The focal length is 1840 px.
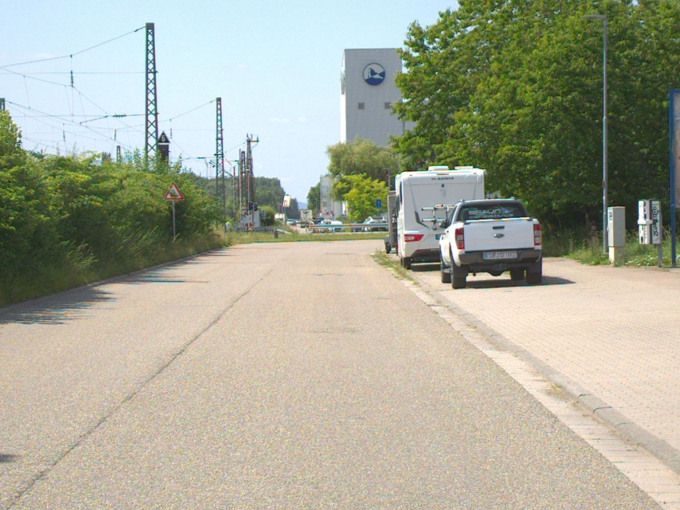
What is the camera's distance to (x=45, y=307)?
2940cm

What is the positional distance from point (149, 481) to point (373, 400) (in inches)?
185

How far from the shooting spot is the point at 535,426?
43.7ft

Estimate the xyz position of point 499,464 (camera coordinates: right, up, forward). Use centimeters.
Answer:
(97, -127, 1119)

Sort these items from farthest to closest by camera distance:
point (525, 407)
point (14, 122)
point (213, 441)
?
1. point (14, 122)
2. point (525, 407)
3. point (213, 441)

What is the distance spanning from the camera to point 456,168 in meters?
50.9

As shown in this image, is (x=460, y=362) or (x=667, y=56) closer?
(x=460, y=362)

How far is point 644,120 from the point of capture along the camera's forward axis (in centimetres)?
5783

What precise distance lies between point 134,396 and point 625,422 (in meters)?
4.24

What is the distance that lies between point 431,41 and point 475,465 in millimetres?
50513

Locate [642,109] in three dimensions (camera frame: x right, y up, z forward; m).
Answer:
(9.42, 4.51, 57.25)

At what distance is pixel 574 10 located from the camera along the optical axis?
196ft

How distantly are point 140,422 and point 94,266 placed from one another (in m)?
25.6

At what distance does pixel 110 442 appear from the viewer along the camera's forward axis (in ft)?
40.2

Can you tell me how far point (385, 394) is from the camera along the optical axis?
50.9 ft

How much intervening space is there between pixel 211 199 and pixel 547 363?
184 feet

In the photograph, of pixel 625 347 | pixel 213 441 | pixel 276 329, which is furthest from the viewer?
pixel 276 329

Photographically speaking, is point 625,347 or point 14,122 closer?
point 625,347

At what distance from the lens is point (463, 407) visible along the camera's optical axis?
47.7 ft

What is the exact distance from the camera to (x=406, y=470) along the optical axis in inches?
434

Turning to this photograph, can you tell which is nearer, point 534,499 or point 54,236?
point 534,499

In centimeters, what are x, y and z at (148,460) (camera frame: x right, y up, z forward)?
(-118, -126, 1132)

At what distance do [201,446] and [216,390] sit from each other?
3.98 meters
